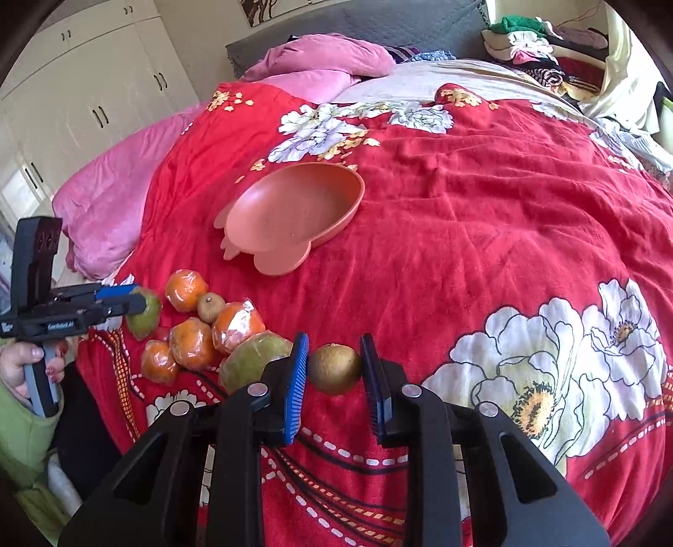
Question: Depth order question: does point (298, 208) come after point (372, 476) going away from the camera?
Answer: yes

Question: Which one is closer up, point (392, 195) or point (187, 168)? Tell me briefly.
Answer: Point (392, 195) is closer.

Question: How far back from the lens is point (496, 201)? Tell me briefly.
Answer: 7.3 inches.

